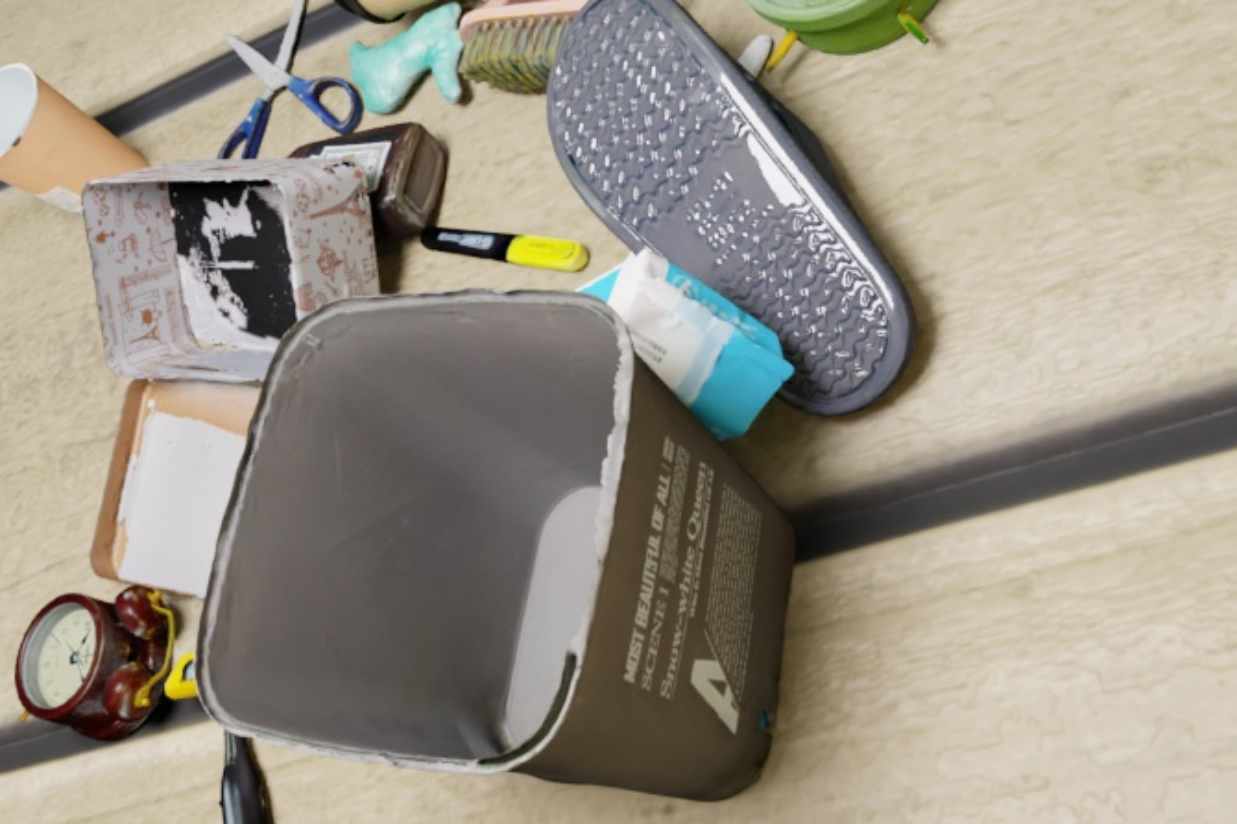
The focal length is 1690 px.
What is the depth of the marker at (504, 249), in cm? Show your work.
Edges: (420, 239), (588, 258)
Real span across the view ≈ 10.0 cm
Apparent span = sqrt((588 - 420)^2 + (258 - 239)^2) = 169 px
Depth = focal length * real span / apparent span = 1690 * 10.0 / 169 = 100.0 cm
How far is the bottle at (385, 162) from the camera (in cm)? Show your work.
Edges: (289, 159), (449, 159)
Real span across the view ≈ 10.3 cm
Apparent span = 449 - 289 = 160 px
Depth = focal length * real span / apparent span = 1690 * 10.3 / 160 = 108.8 cm
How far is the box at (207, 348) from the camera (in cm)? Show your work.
Edges: (196, 162), (196, 598)
Real span across the view ≈ 26.5 cm
Apparent span = 598 - 162 = 436 px
Depth = focal length * real span / apparent span = 1690 * 26.5 / 436 = 102.7 cm
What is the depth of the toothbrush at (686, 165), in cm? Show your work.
Edges: (695, 31), (695, 276)
Real span across the view ≈ 13.7 cm
Apparent span = 276 - 31 = 245 px
Depth = focal length * real span / apparent span = 1690 * 13.7 / 245 = 94.5 cm
